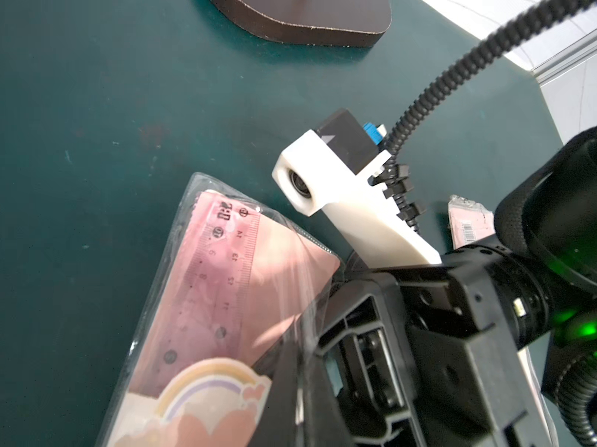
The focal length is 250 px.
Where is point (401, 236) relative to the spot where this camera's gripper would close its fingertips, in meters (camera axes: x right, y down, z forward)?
(0.044, -0.043, 0.011)

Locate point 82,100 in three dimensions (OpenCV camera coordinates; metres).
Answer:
(-0.116, -0.062, 0.133)

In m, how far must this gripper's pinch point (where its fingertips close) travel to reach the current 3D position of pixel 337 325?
0.019

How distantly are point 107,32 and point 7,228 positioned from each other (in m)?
0.117

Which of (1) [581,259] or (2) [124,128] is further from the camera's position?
(2) [124,128]

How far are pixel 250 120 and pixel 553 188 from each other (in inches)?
6.64

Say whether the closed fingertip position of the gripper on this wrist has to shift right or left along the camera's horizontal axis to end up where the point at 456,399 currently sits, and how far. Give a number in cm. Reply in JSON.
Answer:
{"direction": "right", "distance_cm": 5.3}

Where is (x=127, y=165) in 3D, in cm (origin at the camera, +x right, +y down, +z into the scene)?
(-9.3, -3.0, 13.5)

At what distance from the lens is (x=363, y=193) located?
0.335 ft

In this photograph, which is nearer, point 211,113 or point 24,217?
point 24,217

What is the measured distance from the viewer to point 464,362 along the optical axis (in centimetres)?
8.2

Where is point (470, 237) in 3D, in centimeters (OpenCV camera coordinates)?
(17.1, 1.3, 24.9)

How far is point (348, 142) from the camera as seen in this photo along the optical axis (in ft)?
0.367

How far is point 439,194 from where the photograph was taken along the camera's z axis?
26.0 cm

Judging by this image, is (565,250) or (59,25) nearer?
(565,250)

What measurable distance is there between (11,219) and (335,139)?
0.478 feet

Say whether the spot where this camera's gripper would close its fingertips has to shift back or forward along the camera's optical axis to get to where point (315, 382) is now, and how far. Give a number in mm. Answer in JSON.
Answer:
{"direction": "back", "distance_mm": 22}

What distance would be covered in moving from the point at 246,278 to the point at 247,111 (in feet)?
0.404

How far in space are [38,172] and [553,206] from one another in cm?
22.8

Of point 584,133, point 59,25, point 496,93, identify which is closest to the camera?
point 584,133

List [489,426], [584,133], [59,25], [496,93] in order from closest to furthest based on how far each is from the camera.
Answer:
[489,426] → [584,133] → [59,25] → [496,93]

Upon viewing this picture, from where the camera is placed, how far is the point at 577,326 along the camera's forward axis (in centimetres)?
10.3

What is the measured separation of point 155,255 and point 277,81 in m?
0.151

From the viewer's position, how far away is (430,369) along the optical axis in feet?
0.309

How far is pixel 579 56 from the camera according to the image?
1.571ft

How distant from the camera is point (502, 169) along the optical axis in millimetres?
343

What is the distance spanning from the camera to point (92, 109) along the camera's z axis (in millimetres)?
134
